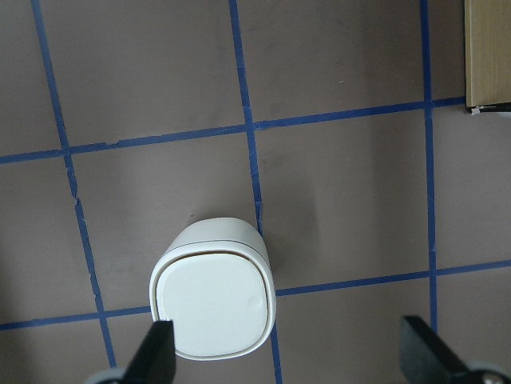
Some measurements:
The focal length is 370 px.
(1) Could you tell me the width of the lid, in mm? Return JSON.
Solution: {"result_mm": 115}
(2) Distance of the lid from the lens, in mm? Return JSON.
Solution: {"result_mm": 384}
